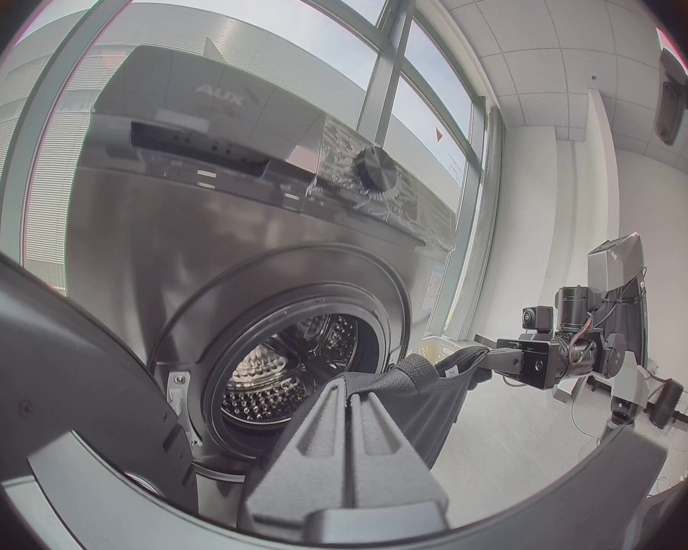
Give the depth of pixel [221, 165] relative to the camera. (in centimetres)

~14.0cm

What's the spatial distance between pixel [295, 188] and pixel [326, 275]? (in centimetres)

~11.1cm

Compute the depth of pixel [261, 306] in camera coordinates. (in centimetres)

~20.5cm

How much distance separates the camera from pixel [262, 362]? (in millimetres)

~535mm

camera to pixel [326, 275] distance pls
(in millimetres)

~249mm

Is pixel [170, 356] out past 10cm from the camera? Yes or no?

yes

